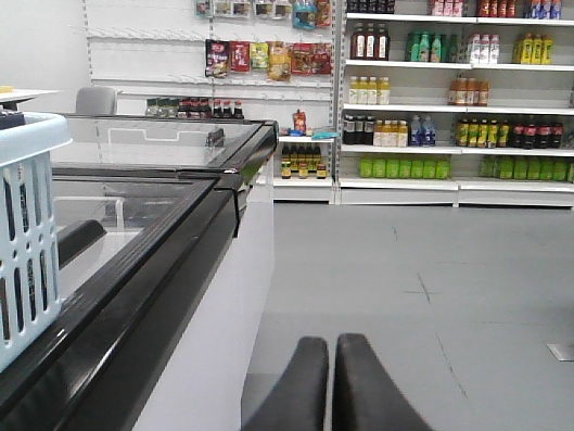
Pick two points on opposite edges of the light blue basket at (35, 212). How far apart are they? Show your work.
Real size ≈ 16.4 cm
Endpoints: (35, 113), (35, 338)
Size in pixels = 338 - 113 = 225 px
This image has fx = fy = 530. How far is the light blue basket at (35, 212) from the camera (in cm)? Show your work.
Depth = focal length × real size / size in pixels = 530 × 16.4 / 225 = 38.6 cm
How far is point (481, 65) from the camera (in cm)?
387.7
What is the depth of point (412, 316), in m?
2.325
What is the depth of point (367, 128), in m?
4.056
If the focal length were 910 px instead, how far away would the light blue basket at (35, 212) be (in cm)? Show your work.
Depth = focal length × real size / size in pixels = 910 × 16.4 / 225 = 66.3 cm
